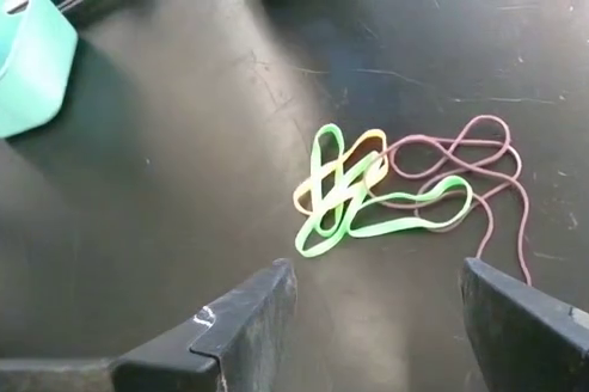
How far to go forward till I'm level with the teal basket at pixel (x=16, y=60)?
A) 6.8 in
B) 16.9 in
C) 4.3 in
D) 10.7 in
D
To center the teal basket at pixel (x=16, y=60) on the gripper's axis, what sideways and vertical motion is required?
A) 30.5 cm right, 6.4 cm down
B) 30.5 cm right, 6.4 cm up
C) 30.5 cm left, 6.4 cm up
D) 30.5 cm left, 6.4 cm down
C
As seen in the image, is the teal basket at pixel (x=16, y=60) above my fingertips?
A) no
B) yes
B
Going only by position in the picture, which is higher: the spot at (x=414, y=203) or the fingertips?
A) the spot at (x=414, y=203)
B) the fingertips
A
